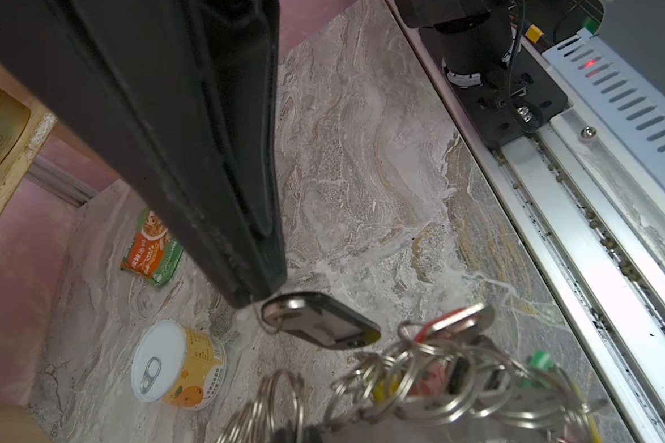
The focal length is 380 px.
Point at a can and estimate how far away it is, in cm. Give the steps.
Pixel: (177, 366)
Edges: (133, 355), (225, 375)
Span in pixels = sqrt((225 - 133)^2 + (375 - 355)^2) = 94 px
Actual span ≈ 9.7 cm
Depth = focal length * actual span / span in pixels = 380 * 9.7 / 94 = 39.2 cm
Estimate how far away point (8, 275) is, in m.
0.673
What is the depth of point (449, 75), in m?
0.395
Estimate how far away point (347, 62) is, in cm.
52.0
